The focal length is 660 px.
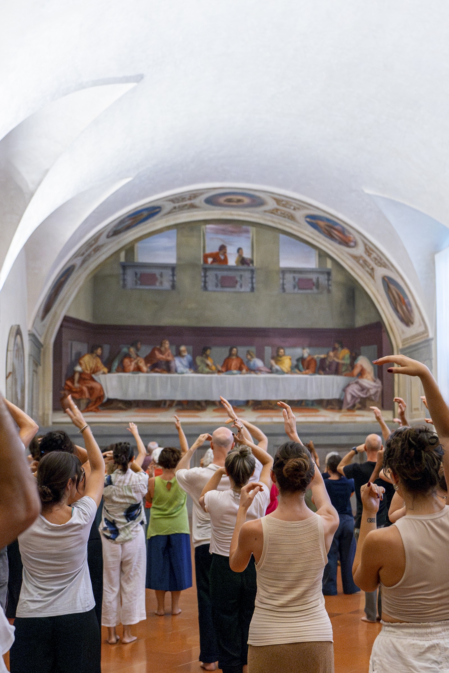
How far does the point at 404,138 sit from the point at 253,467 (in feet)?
26.2

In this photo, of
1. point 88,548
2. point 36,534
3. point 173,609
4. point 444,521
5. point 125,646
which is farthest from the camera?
point 173,609

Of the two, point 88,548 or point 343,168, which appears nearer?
point 88,548

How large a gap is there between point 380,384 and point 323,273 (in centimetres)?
303

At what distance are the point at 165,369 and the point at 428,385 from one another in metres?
13.1

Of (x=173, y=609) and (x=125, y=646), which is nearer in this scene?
(x=125, y=646)

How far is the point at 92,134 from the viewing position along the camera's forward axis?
30.7ft

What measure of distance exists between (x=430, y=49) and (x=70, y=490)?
7.45 m

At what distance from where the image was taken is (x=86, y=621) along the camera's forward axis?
3.08m

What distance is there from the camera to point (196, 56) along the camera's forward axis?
8.85 metres

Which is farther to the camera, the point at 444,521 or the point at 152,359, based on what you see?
the point at 152,359

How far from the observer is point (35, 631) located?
301 cm

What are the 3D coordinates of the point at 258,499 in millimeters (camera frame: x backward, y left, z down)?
(-3863, -197, 948)

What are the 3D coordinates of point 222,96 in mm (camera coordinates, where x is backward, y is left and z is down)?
(-10109, 28, -3670)

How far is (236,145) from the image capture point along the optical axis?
40.3ft

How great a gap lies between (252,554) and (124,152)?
27.5 ft

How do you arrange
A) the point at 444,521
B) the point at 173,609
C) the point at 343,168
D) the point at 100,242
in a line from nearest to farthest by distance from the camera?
the point at 444,521 → the point at 173,609 → the point at 343,168 → the point at 100,242

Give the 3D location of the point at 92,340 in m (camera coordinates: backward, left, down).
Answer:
(-15.28, 3.04, 0.09)

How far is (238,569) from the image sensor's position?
2.88 m

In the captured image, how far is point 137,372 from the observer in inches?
597

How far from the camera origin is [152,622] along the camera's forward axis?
646 cm

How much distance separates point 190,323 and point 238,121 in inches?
224

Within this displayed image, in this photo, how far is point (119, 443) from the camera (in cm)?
549
